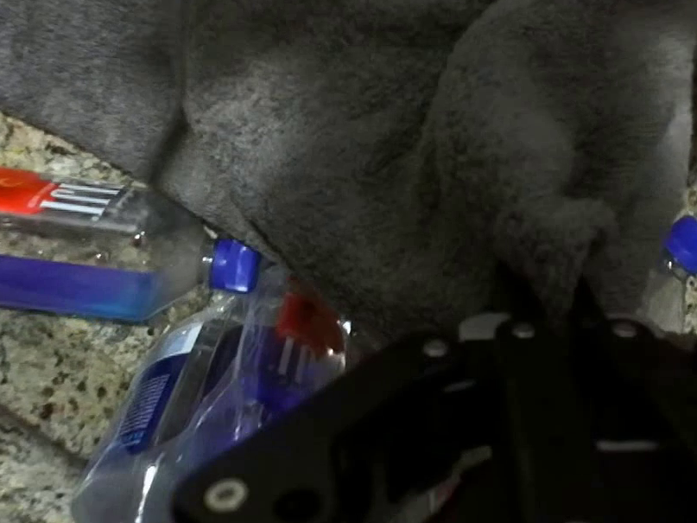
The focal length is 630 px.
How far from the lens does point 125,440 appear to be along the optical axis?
324 mm

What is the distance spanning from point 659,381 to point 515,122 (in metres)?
0.079

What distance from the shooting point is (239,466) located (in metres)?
0.093

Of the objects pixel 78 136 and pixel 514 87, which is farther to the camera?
pixel 78 136

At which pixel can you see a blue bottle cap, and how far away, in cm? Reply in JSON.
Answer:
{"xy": [693, 243], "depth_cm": 33.2}

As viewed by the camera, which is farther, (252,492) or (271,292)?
(271,292)

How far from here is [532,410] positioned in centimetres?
9.3

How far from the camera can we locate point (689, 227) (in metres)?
0.334

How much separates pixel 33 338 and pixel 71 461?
11.2 centimetres

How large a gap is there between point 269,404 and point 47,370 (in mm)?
192

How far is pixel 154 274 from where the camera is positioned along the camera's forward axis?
0.362 meters

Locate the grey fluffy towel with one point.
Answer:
(320, 124)

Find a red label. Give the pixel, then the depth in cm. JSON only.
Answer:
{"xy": [2, 193], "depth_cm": 32.9}

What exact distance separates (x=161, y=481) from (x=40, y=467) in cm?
24.8

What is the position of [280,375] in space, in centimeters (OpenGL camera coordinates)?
(-3.7, -6.3, -36.0)

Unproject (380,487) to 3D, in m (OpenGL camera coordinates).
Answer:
(0.006, -0.040, -0.114)

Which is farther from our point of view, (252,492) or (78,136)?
(78,136)

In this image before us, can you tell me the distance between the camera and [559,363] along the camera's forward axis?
0.349 feet

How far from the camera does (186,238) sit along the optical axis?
1.188ft

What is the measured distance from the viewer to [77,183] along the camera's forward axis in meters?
0.347
